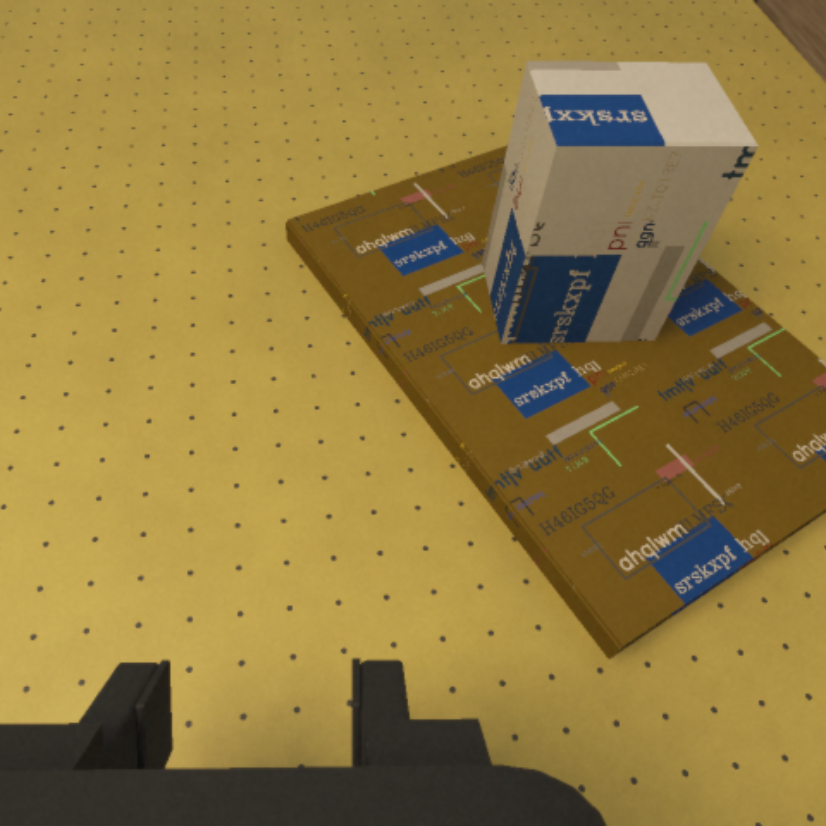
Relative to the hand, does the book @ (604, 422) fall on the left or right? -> right
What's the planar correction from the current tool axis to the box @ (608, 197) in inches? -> 4.0 right, 4.8 up
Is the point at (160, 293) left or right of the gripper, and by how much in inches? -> 2.4 left
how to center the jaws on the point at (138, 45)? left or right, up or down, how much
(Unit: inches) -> 4.1 left, 9.4 up
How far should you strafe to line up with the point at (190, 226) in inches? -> 2.2 left
